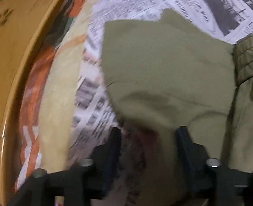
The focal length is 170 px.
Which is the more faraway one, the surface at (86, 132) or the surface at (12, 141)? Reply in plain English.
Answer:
Probably the surface at (12, 141).
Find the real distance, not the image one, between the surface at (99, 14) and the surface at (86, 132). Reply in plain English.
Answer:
Somewhere around 0.138 m.
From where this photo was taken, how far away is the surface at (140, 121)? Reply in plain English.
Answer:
Roughly 0.116 m from the viewpoint.
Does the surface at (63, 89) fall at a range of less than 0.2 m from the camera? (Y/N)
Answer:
Y
